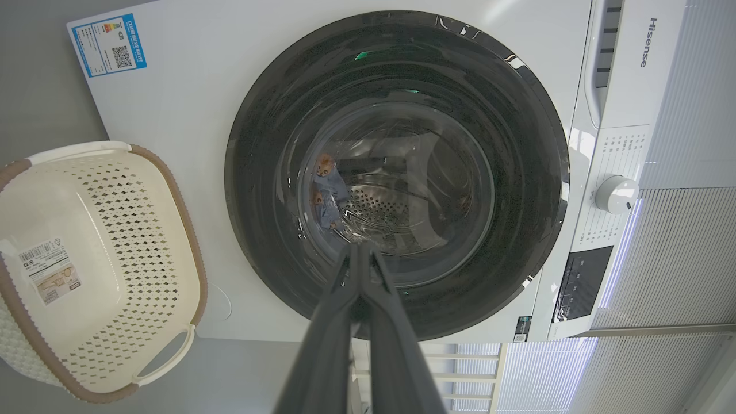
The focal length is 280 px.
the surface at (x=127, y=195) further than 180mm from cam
Yes.

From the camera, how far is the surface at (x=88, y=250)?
As far as I can tell, the surface at (x=88, y=250) is 395mm from the camera.

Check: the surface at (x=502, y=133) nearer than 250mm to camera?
No.

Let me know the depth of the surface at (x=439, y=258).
The range from the camera to the surface at (x=439, y=258) is 435mm.

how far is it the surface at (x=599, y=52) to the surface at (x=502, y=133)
The distance of the surface at (x=599, y=52) from the surface at (x=502, y=133) is about 130mm.

